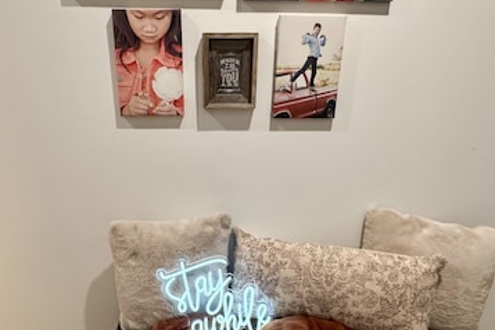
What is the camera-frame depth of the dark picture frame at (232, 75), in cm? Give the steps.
Edges: (229, 32), (229, 108)
True span across the view ≈ 25.7 cm
Span in the image = 108 - 32 = 76 px
Focal length ≈ 390 px
Depth = focal length × true span / span in the image = 390 × 25.7 / 76 = 131.9 cm
